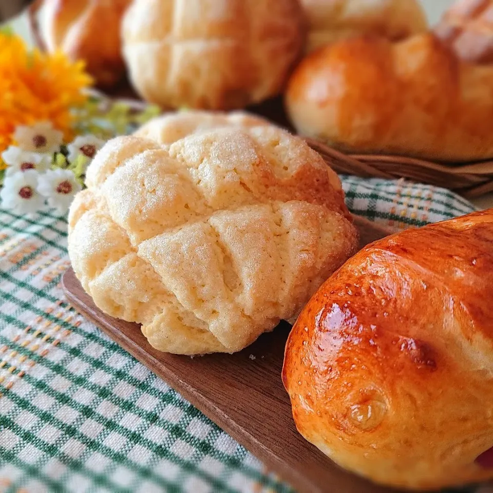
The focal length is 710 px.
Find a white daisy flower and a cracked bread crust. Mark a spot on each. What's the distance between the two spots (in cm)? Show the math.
White daisy flower: pixel (39, 138), depth ≈ 30.8 cm
Cracked bread crust: pixel (208, 234), depth ≈ 22.8 cm
Gap across the image ≈ 8.9 cm
Depth gap = 30.8 − 22.8 = 8.0 cm
Straight-line distance = √(gap across the image² + depth gap²) = √(8.9² + 8.0²) = 12.0 cm
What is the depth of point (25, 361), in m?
0.249
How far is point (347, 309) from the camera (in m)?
0.202
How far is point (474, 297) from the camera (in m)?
0.192
